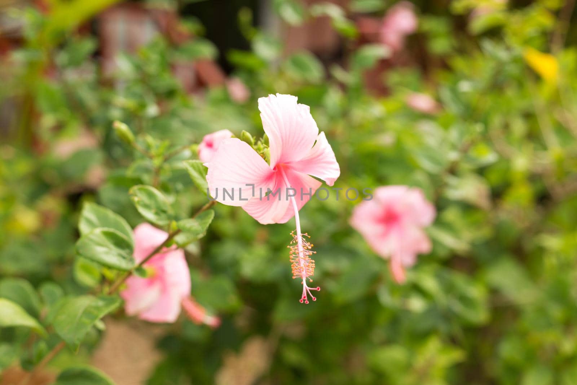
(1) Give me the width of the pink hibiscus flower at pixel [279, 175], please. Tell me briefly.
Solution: It's about 76 mm across.
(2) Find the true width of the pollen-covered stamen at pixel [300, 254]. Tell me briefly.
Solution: Just about 15 mm.
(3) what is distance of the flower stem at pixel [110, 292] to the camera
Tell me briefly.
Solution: Its depth is about 460 mm.
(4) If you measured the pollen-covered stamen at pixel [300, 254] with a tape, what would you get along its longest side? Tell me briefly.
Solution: 82 mm, roughly.
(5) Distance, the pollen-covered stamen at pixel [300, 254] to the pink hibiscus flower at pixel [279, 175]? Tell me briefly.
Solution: 49 mm
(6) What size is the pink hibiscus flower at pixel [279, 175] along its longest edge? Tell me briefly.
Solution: Probably 119 mm.
